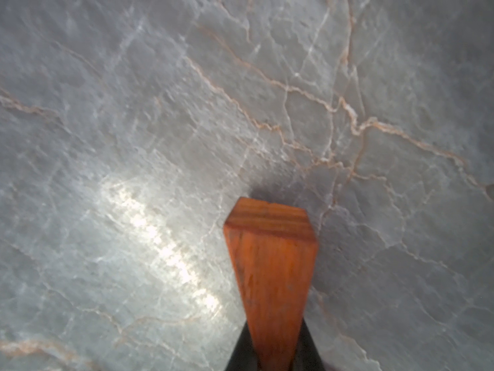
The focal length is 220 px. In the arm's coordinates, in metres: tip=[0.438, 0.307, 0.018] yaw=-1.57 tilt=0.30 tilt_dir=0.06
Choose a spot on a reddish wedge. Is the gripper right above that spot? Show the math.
Reddish wedge: pixel (270, 269)
Spot straight below the gripper: (271, 323)
Gap right in the image ≈ 0.000 m
Gap up in the image ≈ 0.037 m
Image right, in the arm's axes = (cos(yaw), sin(yaw)) = (cos(-1.57), sin(-1.57)) = (0.001, -1.000)
Image up, in the arm's axes = (-sin(yaw), cos(yaw)) = (1.000, 0.001)
Move = gap right * image right + gap up * image up = 0.000 * (0.001, -1.000) + 0.037 * (1.000, 0.001) = (0.037, 0.000) m
Target = tip + move = (0.438, 0.307) + (0.037, 0.000) = (0.475, 0.307) m
Length of the move = sqrt(0.037^2 + 0.000^2) = 0.037 m
Lined up (within 0.02 m)? 0.037 >= 0.02, so no
